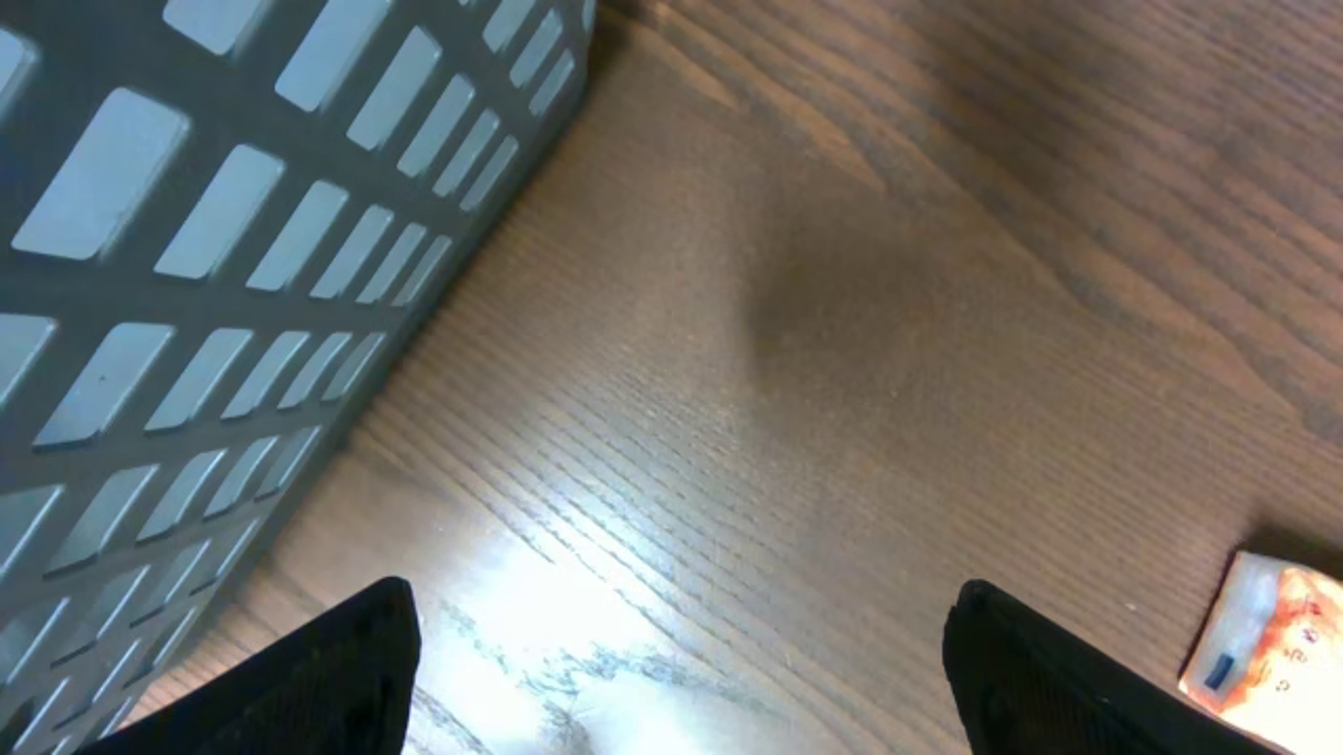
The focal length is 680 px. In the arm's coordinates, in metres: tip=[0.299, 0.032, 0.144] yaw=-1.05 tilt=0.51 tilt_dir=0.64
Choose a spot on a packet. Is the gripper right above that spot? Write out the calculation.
Packet: at (1262, 678)
Going straight down, the gripper lands at: (701, 490)
Error right in the image ≈ 0.181 m
Error up in the image ≈ -0.056 m
Image right, in the arm's axes = (cos(yaw), sin(yaw)) = (cos(-1.05), sin(-1.05)) = (0.498, -0.867)
Image up, in the arm's axes = (-sin(yaw), cos(yaw)) = (0.867, 0.498)
Move = error right × image right + error up × image up = 0.181 × (0.498, -0.867) + (-0.056) × (0.867, 0.498) = (0.042, -0.185) m
Goal = tip + move = (0.299, 0.032) + (0.042, -0.185) = (0.341, -0.153) m
Length of the move = √(0.042² + (-0.185)²) = 0.190 m
Lined up (within 0.02 m)? 0.190 ≥ 0.02, so no
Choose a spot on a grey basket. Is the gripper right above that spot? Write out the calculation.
Grey basket: at (273, 149)
Going straight down, the gripper lands at: (701, 490)
Error right in the image ≈ -0.071 m
Error up in the image ≈ 0.075 m
Image right, in the arm's axes = (cos(yaw), sin(yaw)) = (cos(-1.05), sin(-1.05)) = (0.498, -0.867)
Image up, in the arm's axes = (-sin(yaw), cos(yaw)) = (0.867, 0.498)
Move = error right × image right + error up × image up = -0.071 × (0.498, -0.867) + 0.075 × (0.867, 0.498) = (0.030, 0.099) m
Goal = tip + move = (0.299, 0.032) + (0.030, 0.099) = (0.329, 0.131) m
Length of the move = √(0.030² + 0.099²) = 0.103 m
Lined up (within 0.02 m)? 0.103 ≥ 0.02, so no
